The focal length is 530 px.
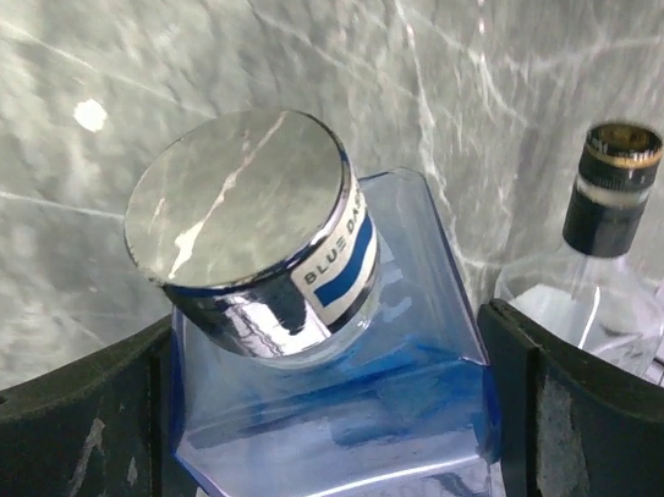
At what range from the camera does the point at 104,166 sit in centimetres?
15.5

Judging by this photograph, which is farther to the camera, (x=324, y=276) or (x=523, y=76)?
(x=523, y=76)

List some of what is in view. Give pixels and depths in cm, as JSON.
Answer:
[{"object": "blue bottle", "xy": [335, 368], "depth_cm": 9.6}, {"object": "silver cap", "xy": [239, 197], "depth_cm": 8.4}]

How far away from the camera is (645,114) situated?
308mm

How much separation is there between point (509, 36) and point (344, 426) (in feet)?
0.604

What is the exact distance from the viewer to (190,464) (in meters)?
0.102

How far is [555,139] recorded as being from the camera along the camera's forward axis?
0.269 metres

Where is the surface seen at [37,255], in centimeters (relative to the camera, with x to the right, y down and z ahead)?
(-8.4, 0.2, 15.8)

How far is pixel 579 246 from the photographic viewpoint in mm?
220

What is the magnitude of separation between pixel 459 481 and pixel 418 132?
0.465ft

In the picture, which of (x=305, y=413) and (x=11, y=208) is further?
(x=11, y=208)

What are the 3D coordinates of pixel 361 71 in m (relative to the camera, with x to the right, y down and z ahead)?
(0.011, -0.062, 0.186)

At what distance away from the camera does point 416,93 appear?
0.669 ft

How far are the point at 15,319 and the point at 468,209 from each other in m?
0.191

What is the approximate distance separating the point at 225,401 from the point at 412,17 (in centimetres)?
14.9

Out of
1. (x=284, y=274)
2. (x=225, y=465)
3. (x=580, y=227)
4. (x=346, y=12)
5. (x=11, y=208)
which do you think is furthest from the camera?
(x=580, y=227)

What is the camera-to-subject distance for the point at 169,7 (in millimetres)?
144

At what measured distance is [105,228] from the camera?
165 mm
